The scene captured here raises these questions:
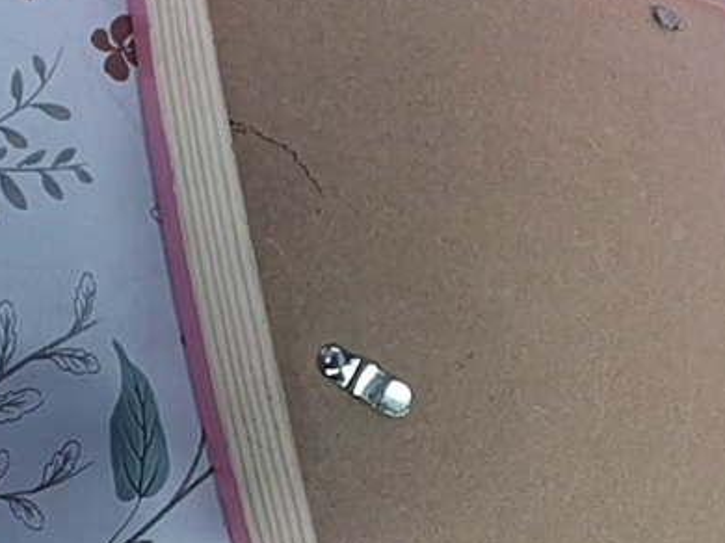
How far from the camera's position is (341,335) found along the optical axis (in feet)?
0.464

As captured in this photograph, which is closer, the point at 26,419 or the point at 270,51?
the point at 26,419

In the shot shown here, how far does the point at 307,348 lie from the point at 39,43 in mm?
95

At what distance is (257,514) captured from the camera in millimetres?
121

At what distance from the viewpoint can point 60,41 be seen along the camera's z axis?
0.431 ft

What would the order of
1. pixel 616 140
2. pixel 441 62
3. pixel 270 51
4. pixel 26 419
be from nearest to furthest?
pixel 26 419
pixel 270 51
pixel 441 62
pixel 616 140

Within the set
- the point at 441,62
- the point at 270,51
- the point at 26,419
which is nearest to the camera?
the point at 26,419

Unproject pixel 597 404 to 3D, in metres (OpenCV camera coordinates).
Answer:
(0.069, 0.038, 0.175)

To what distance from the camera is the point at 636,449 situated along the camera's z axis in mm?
181

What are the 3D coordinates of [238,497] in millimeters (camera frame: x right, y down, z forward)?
(-25, 46, 120)

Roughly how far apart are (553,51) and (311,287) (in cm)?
11.0

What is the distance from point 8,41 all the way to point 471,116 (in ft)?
0.389

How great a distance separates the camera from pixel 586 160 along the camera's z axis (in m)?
0.184

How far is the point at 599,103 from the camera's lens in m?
0.191

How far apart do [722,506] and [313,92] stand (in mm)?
205

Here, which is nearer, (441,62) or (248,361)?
(248,361)

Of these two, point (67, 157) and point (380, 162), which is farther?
point (380, 162)

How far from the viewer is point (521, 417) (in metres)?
0.162

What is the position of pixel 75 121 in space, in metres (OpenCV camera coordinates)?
(-0.065, -0.035, 0.132)

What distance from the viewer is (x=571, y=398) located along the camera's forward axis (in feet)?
0.559

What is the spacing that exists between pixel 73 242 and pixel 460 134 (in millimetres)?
99

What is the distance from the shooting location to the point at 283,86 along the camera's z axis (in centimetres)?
14.2

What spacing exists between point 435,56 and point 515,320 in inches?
2.88
